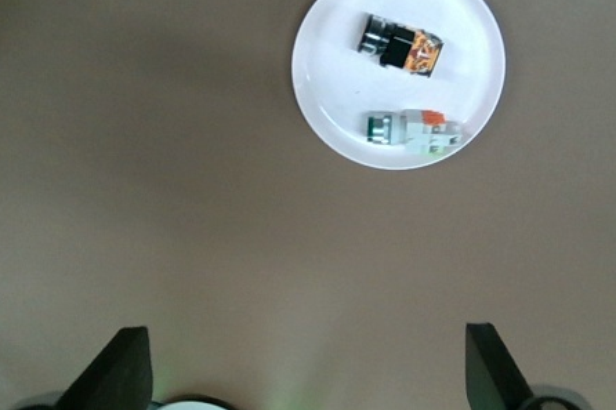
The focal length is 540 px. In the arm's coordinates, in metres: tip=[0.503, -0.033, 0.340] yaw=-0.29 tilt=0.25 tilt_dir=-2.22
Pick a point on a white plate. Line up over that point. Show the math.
White plate: at (341, 83)
Spot straight below the gripper: (360, 76)
Offset right in the picture ≈ -0.018 m
Offset up in the picture ≈ -0.006 m
Picture right, in the arm's axes = (cos(yaw), sin(yaw)) = (cos(-0.29), sin(-0.29)) = (0.958, -0.286)
Picture up, in the arm's axes = (-sin(yaw), cos(yaw)) = (0.286, 0.958)
Move = offset right · picture right + offset up · picture up = -0.018 · (0.958, -0.286) + (-0.006) · (0.286, 0.958) = (-0.019, -0.001) m
Target = tip + move = (0.503, -0.033) + (-0.019, -0.001) = (0.484, -0.034) m
Length of the move = √((-0.019)² + (-0.001)²) = 0.019 m
Lined up already (within 0.02 m)? 0.019 < 0.02, so yes
